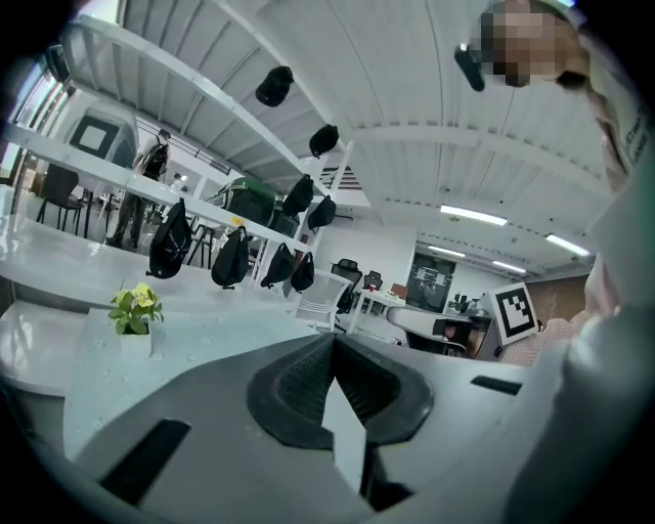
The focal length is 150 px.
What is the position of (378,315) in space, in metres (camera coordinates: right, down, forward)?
(1.366, 1.568, 4.095)

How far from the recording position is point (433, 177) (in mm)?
2195

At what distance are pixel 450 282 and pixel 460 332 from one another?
20.291 ft

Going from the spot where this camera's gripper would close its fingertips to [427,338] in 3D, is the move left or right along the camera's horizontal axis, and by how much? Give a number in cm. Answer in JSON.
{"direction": "right", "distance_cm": 11.4}

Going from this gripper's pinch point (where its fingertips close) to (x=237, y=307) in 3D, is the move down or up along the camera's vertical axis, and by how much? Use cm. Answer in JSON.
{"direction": "down", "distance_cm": 16.1}

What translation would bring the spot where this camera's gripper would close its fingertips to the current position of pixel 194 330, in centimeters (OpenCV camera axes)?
(-40.4, 15.3, 23.6)

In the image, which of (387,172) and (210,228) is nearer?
(210,228)

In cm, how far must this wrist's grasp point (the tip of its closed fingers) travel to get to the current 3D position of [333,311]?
136.6

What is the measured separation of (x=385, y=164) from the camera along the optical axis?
2.388m

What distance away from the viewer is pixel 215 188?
15.223ft

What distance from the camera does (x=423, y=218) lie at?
3736 millimetres

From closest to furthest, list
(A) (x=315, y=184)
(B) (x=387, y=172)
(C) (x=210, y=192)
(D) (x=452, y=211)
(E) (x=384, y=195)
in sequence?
(A) (x=315, y=184) < (D) (x=452, y=211) < (B) (x=387, y=172) < (E) (x=384, y=195) < (C) (x=210, y=192)

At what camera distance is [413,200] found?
3.127 metres

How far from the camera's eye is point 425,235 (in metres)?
4.716

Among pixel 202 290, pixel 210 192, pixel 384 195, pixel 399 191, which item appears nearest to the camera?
pixel 202 290

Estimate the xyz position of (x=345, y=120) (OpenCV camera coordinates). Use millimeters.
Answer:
(216, -1908, 1671)

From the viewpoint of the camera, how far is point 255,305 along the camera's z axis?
0.736 meters

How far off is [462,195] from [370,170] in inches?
71.83

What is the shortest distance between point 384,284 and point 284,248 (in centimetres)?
411.7

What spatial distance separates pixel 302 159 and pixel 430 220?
3757 mm

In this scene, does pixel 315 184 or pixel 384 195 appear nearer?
pixel 315 184

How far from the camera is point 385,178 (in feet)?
9.178

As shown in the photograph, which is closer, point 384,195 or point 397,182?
point 397,182

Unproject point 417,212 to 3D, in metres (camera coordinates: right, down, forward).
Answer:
(2.240, -1.226, 3.559)

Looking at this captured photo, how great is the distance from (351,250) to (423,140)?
3651mm

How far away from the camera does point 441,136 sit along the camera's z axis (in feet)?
4.202

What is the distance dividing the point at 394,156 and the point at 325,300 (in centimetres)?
244.5
